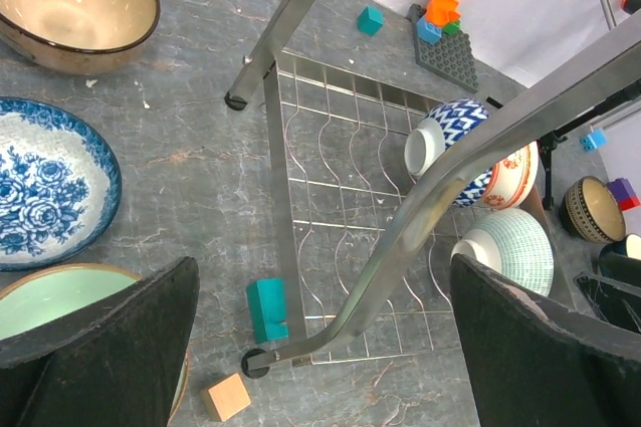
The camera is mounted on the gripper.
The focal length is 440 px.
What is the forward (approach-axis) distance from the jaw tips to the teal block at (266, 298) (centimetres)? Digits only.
9.2
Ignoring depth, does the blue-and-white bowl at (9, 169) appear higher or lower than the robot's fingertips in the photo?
higher
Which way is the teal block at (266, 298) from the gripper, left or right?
left
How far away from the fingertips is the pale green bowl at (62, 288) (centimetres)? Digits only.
19.6
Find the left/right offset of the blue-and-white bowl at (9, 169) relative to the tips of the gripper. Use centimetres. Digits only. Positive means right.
-22.4
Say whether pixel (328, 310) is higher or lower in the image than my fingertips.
lower
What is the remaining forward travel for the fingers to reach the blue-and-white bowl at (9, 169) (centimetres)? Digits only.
13.8
